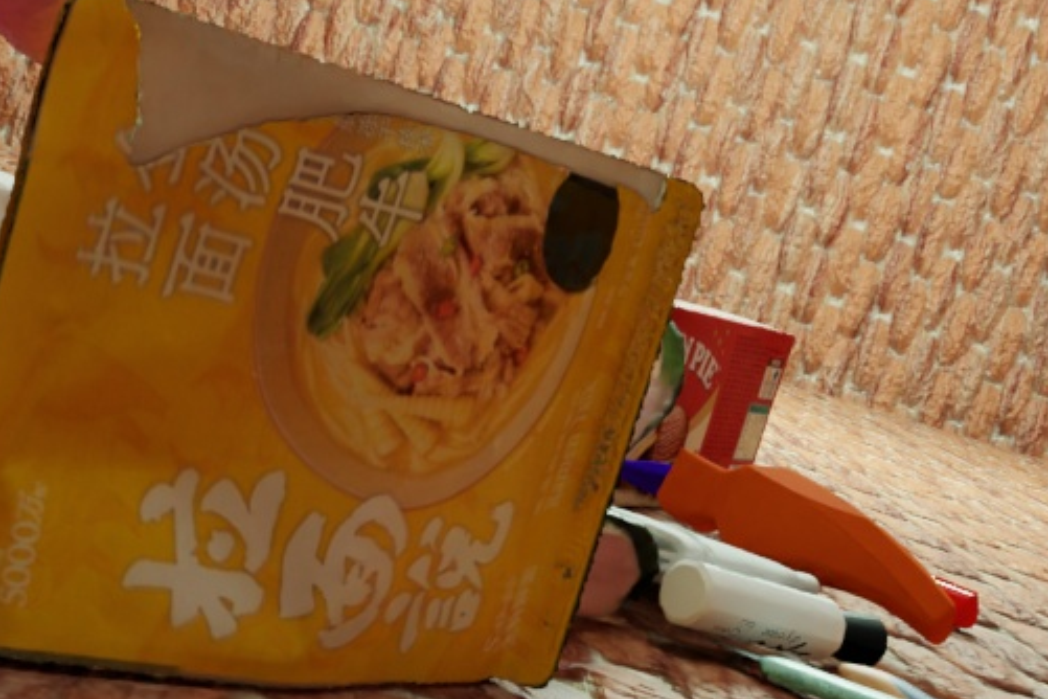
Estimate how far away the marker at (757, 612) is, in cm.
73.8
